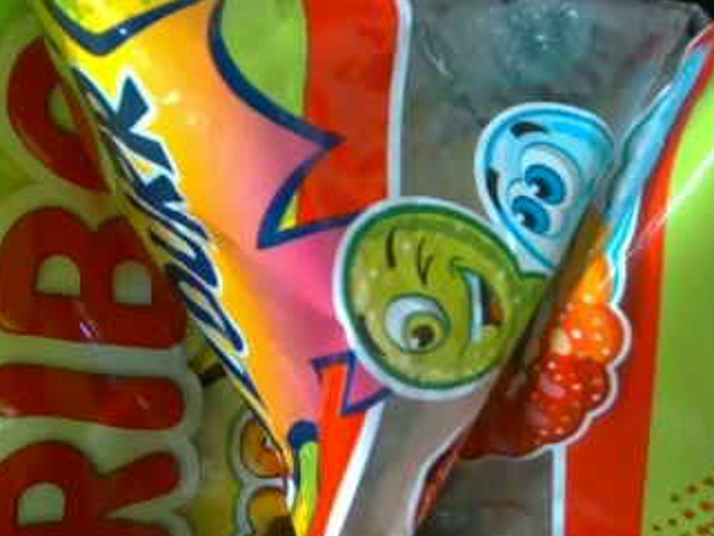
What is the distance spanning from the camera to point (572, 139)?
81 mm

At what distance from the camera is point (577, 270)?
3.08 inches

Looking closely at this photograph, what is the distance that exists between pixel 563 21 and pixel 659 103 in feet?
0.048

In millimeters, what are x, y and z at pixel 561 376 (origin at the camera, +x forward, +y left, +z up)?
(78, -22, -12)

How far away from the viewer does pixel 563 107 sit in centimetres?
8.2

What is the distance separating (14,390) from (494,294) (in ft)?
0.205

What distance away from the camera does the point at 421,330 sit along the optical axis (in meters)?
0.074

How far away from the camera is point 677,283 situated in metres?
0.075

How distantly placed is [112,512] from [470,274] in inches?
2.35

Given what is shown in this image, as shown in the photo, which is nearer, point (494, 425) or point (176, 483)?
point (494, 425)

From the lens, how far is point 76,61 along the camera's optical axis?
84 mm

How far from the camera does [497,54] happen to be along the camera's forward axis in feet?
0.273

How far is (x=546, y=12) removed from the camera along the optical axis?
8.7cm

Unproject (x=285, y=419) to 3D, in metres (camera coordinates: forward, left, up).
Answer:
(0.077, 0.008, -0.016)

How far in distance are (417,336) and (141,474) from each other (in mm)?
50

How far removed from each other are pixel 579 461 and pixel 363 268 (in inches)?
1.27

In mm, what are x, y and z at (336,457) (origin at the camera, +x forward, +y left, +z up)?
(73, 2, -19)

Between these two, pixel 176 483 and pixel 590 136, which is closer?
pixel 590 136

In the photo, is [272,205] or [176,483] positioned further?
[176,483]

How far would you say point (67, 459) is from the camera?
9.4 cm

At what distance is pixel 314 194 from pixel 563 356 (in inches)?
1.25
